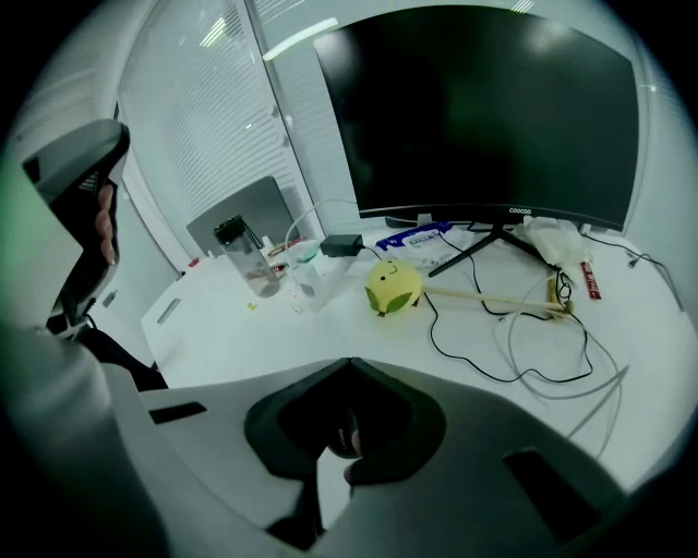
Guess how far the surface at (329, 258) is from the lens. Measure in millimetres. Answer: 390mm.
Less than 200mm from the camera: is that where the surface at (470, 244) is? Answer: No.
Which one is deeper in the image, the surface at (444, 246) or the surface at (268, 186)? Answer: The surface at (268, 186).
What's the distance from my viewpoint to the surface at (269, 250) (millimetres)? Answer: 619mm.
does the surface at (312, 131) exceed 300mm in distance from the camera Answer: Yes.
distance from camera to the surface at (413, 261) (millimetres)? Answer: 306mm.
